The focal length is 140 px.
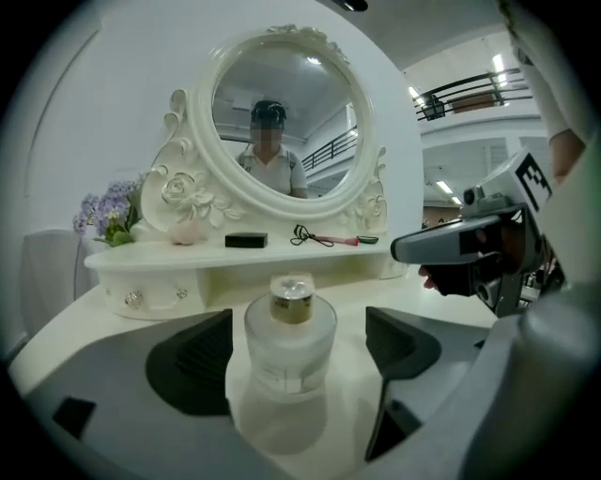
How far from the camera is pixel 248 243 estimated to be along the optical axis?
0.687ft

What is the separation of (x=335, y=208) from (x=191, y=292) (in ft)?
1.102

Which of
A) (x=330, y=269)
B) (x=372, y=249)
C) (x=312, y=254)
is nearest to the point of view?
(x=312, y=254)

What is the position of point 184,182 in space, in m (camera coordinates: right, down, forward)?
(-0.208, -0.104, 0.200)

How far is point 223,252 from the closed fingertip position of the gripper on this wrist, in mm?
141

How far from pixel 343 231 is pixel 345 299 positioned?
19.8 centimetres

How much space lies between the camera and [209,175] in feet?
0.739

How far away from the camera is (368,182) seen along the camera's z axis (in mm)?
396

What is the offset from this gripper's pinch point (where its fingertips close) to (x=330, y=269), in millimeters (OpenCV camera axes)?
(69, 24, 261)

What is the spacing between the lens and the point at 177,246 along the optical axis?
19.0 centimetres

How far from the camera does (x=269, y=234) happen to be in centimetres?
29.6

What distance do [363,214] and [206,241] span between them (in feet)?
1.357

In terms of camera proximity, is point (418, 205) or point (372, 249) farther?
point (418, 205)

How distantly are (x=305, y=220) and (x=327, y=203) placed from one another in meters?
0.070

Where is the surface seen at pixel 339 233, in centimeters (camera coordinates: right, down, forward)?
(10.4, -1.9, 38.0)

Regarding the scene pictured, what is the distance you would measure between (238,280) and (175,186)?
8.62 inches

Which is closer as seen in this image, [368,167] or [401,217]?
[368,167]

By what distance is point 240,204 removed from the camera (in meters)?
0.261

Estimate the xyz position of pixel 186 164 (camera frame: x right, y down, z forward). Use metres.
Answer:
(-0.214, -0.142, 0.202)

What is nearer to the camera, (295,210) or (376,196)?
(295,210)

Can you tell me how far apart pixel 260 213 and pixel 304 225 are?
103mm

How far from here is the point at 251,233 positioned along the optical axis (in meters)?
0.244

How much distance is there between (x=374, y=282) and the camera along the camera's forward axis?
319mm

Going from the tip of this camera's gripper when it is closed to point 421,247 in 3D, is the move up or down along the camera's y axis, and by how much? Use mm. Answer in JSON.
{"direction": "up", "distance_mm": 47}

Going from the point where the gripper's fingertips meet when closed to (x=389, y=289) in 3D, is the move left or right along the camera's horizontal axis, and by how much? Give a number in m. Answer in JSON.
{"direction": "right", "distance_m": 0.194}

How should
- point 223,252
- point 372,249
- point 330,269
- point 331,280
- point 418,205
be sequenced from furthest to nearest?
point 418,205
point 330,269
point 331,280
point 372,249
point 223,252

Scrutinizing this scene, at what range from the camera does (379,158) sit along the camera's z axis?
1.307 ft
